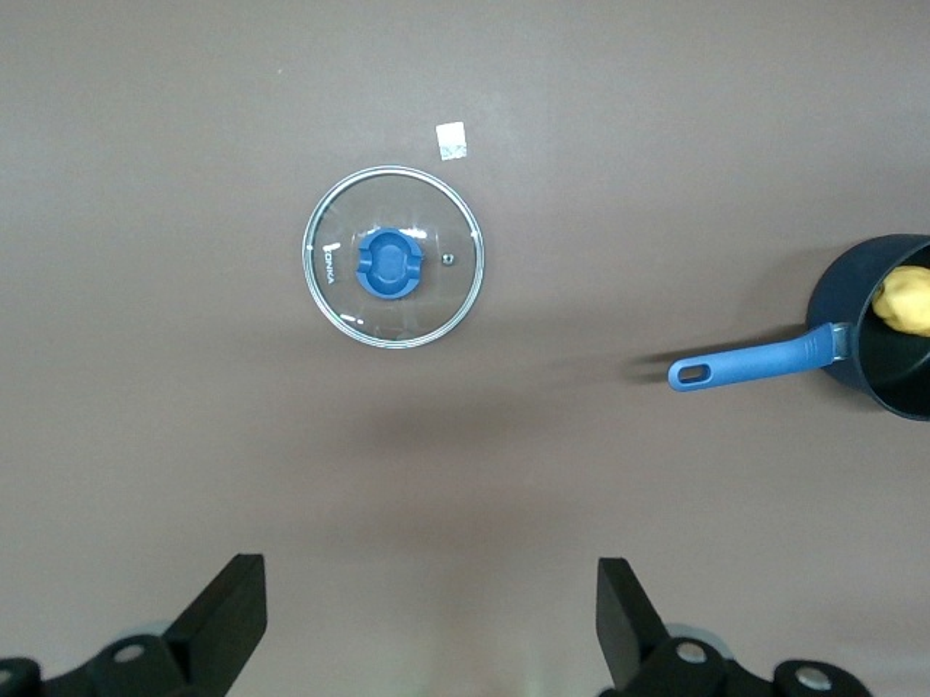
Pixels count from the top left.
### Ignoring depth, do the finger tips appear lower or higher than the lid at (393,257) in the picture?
The finger tips are lower in the picture.

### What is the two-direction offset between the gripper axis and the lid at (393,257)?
Go 5.8cm left and 11.8cm up.

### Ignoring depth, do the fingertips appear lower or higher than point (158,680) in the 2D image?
The fingertips are higher in the 2D image.

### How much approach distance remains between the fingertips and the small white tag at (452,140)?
36.8cm from the fingertips.

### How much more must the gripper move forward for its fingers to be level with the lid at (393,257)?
34.5cm in the pointing direction.

